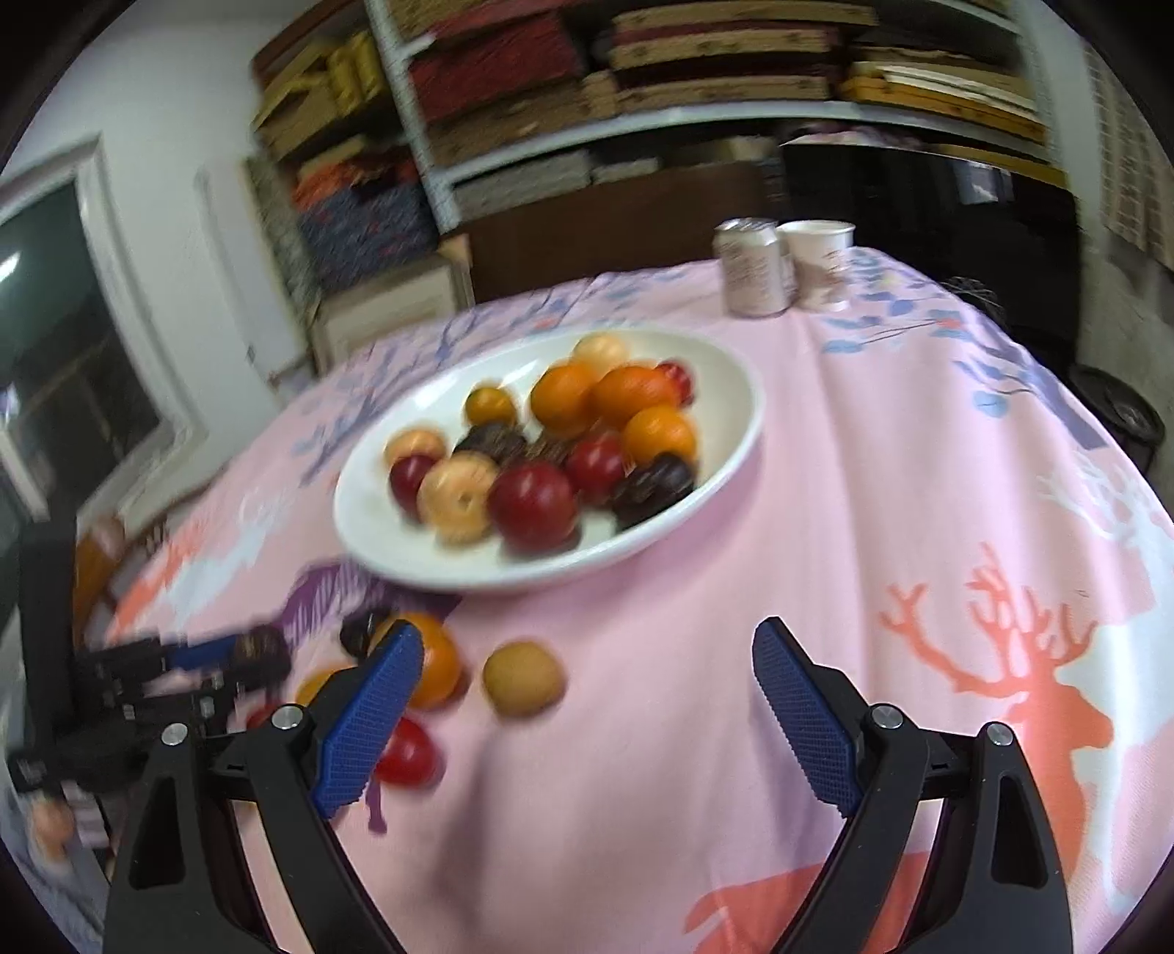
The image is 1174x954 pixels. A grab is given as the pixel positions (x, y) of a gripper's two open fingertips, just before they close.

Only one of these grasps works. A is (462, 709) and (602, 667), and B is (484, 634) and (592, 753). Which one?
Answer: A

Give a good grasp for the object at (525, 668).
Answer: [[452, 674], [625, 699]]

